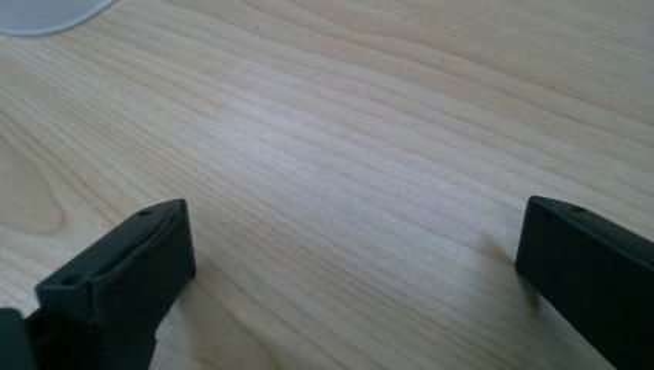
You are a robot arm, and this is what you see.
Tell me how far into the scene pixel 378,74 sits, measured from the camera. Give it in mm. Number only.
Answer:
131
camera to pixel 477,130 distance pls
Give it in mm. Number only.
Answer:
119
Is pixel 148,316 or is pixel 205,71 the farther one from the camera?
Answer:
pixel 205,71
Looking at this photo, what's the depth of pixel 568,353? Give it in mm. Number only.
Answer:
87
